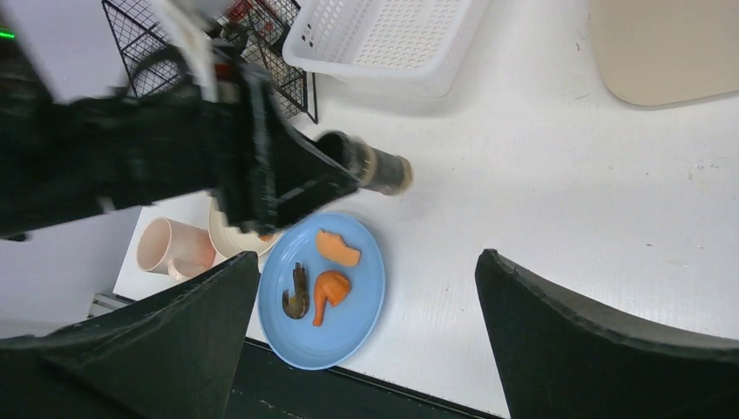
Q1. If the robot shifts sideways to the camera's right, does it go away from or toward the pink mug?
A1. away from

Q2. If this photo were printed as a transparency, would the pink mug appear on the right or left when viewed face-down?
A2. right

